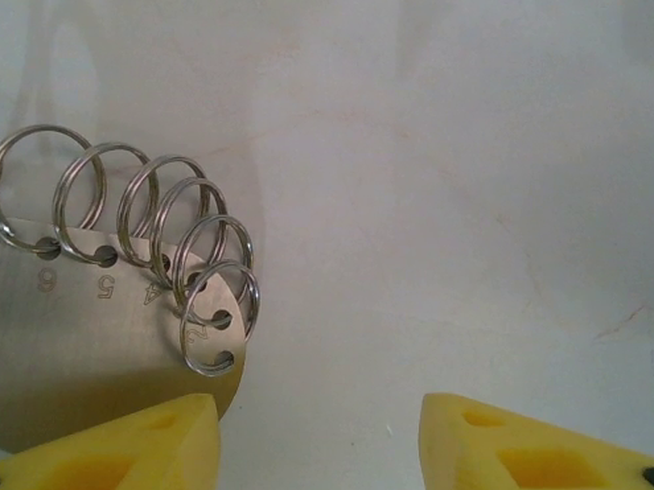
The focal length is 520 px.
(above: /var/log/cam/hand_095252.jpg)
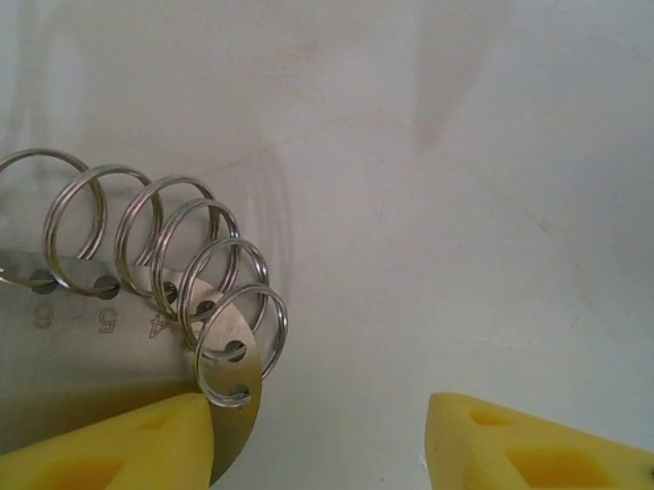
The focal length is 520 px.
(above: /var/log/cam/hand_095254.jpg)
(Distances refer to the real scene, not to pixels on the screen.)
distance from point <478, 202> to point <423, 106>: 2.9 cm.
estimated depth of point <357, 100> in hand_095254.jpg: 12.2 cm.
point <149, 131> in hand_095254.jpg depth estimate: 9.8 cm.
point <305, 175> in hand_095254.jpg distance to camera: 11.3 cm.
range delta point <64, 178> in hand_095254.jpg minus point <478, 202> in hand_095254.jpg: -4.7 cm.
